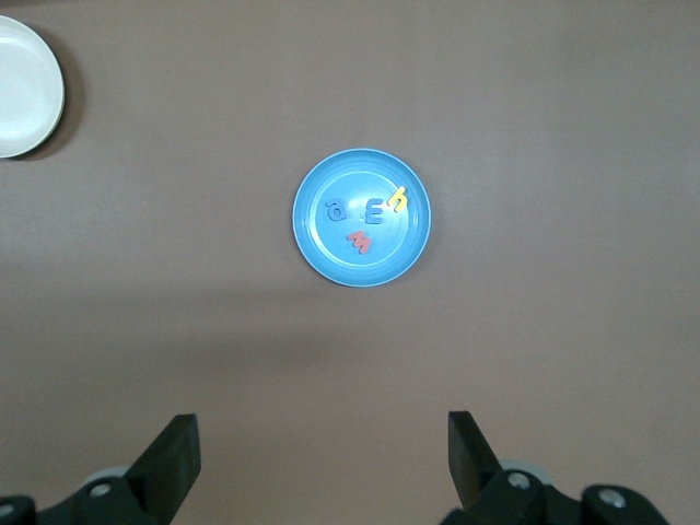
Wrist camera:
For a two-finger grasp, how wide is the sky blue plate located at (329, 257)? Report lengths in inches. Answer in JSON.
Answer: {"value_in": 7.8}
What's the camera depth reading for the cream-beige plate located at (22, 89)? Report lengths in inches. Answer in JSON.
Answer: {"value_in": 24.1}
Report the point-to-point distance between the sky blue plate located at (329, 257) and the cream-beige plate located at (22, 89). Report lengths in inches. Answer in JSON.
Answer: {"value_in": 20.2}
